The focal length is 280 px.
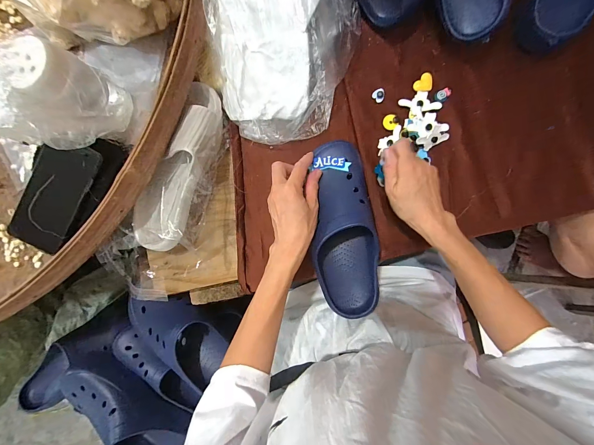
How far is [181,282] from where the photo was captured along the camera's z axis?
463 millimetres

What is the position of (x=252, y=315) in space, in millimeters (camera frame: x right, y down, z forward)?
(-57, 119, 355)

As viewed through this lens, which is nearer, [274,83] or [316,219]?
[316,219]

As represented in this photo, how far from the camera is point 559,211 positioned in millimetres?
446

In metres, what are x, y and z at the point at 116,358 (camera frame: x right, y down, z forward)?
(-0.358, 0.269, 0.551)

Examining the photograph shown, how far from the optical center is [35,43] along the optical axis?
1.034 feet

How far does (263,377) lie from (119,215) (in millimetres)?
290

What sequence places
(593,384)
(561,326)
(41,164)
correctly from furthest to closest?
(561,326), (41,164), (593,384)

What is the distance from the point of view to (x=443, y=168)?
17.81 inches

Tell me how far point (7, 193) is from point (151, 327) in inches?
12.60

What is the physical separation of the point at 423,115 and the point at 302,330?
0.404 meters

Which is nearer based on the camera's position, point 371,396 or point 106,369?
point 371,396

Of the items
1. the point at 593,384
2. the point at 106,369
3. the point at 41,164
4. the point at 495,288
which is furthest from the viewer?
the point at 106,369

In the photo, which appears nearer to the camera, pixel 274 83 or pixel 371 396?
pixel 371 396

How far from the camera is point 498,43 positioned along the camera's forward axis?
0.438m

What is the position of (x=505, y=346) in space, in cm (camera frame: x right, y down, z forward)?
(26.4, 15.7, 35.2)

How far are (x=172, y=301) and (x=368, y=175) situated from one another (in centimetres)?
41.1

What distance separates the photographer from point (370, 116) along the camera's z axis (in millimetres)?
460

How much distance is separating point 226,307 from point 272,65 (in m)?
0.429

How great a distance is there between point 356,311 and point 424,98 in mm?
355

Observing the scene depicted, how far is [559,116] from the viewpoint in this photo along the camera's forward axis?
0.448 meters

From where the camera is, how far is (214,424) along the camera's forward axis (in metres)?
0.298

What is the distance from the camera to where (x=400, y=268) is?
1.833 ft
